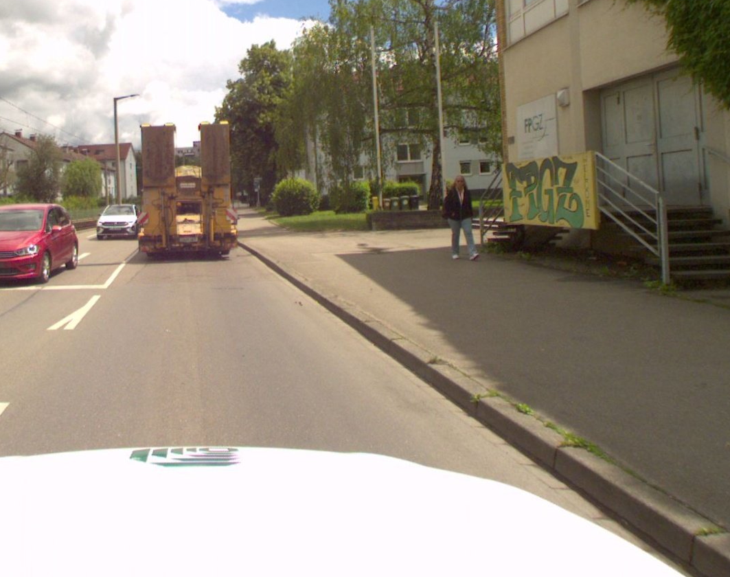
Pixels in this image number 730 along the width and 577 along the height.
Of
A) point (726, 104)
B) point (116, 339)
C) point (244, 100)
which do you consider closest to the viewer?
point (116, 339)

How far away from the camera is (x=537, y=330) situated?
300 inches

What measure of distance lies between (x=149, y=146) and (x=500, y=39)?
9429 mm

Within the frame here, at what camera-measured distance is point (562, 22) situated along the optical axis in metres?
15.0

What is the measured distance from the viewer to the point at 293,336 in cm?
794

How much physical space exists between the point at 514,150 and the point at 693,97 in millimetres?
6174

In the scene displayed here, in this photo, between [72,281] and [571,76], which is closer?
[72,281]

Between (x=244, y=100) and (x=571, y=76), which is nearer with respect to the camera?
(x=571, y=76)

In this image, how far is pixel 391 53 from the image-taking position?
31912mm

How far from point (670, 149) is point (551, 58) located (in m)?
4.06

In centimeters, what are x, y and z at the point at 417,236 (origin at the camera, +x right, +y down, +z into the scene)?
(141, -174, 2331)

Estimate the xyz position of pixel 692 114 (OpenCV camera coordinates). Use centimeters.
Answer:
(489, -281, 1214)

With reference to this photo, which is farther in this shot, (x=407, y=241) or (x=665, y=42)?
(x=407, y=241)

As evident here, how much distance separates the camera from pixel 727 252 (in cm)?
1040

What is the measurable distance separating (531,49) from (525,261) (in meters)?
5.70

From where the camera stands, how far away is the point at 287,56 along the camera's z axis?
3086cm

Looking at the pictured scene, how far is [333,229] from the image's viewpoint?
28.1 metres

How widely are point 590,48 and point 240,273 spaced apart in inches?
320

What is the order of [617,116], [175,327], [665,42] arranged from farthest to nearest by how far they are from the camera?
[617,116] → [665,42] → [175,327]

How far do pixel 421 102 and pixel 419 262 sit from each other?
697 inches

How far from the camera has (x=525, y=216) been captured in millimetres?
13576

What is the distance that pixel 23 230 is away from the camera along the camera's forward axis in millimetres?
13807

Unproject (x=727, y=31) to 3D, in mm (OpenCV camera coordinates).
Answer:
(4540, -3420, 10111)
